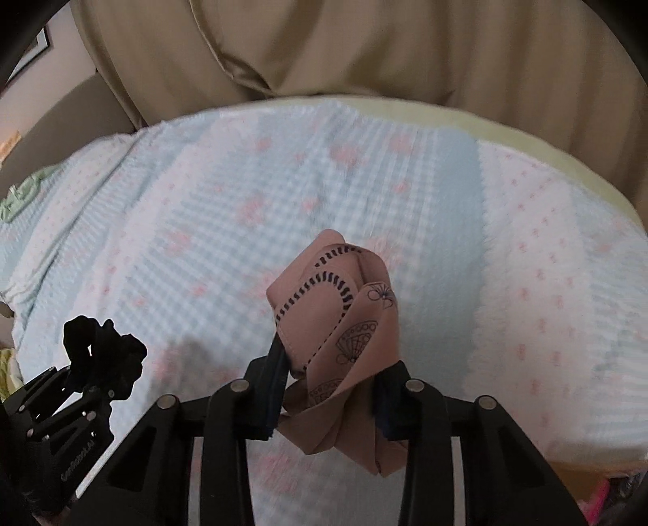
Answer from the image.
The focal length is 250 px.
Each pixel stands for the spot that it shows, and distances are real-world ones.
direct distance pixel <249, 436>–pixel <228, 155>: 42.9cm
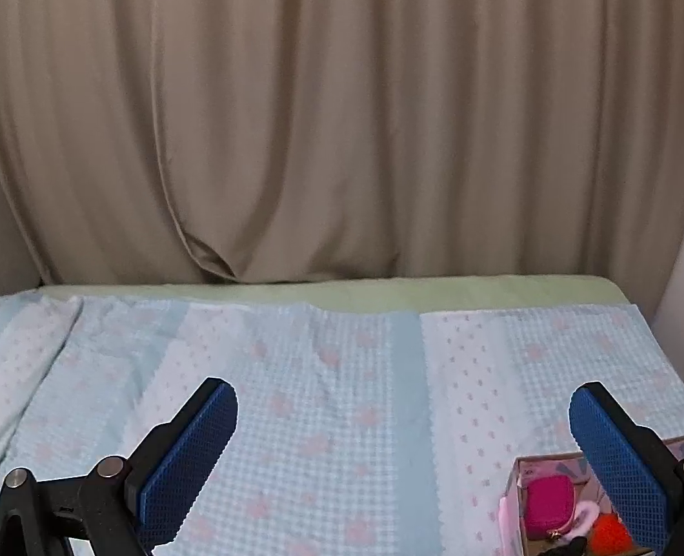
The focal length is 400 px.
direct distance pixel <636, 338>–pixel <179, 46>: 121.9cm
